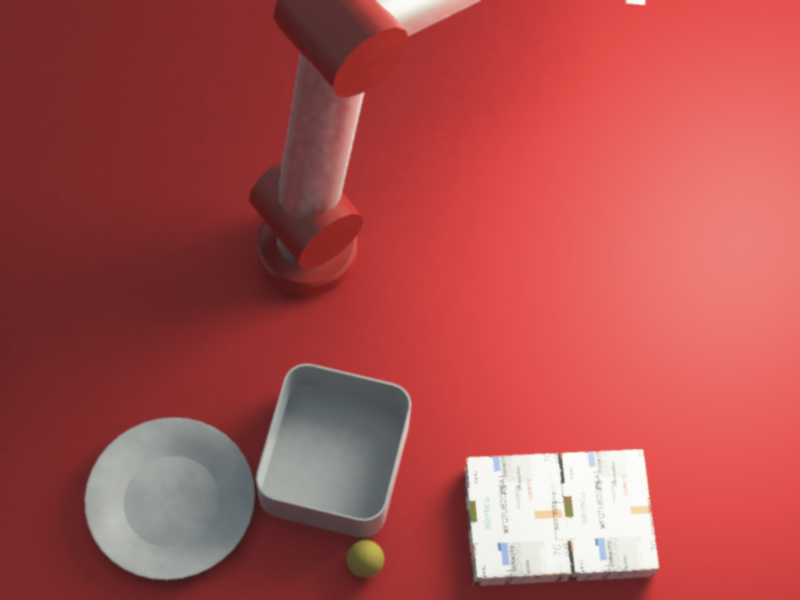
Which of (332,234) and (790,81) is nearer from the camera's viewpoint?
(332,234)

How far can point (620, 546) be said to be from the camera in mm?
1796

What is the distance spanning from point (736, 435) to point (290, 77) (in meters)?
0.76

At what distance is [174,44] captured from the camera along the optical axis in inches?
83.11

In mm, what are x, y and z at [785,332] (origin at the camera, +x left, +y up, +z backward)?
(-490, -41, -1961)

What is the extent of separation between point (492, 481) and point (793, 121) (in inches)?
26.85

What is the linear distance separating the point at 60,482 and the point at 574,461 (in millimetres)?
614

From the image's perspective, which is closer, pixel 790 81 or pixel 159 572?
pixel 159 572

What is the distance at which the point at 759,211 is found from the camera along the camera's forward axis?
80.12 inches

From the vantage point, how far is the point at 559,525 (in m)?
1.80

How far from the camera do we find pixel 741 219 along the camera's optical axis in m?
2.03

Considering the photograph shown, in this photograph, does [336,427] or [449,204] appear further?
[449,204]

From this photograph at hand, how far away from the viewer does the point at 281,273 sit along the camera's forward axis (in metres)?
1.93

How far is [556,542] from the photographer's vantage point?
1.79m

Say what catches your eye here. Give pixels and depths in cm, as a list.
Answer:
- plate [169, 498]: 183.2 cm
- ball [365, 559]: 177.1 cm

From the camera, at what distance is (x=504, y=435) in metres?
1.89

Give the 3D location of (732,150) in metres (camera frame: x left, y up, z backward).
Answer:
(-0.447, 0.201, -2.074)

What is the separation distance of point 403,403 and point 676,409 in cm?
34.1
